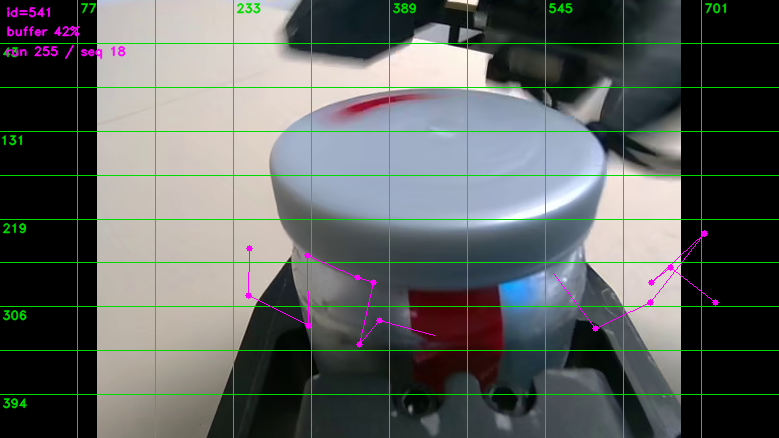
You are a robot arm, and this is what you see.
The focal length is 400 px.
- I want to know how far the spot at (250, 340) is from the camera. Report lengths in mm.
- Roughly 81 mm
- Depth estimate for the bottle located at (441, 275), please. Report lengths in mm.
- Roughly 65 mm
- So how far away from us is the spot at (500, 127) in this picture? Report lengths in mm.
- Roughly 84 mm
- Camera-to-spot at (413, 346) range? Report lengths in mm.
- Roughly 72 mm
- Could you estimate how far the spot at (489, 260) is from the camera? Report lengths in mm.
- Roughly 64 mm
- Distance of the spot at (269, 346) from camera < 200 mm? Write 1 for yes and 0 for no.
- 1
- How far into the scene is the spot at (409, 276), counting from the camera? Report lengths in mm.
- Roughly 65 mm
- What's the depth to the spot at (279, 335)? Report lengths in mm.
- Roughly 82 mm
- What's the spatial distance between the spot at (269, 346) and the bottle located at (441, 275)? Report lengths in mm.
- Roughly 39 mm
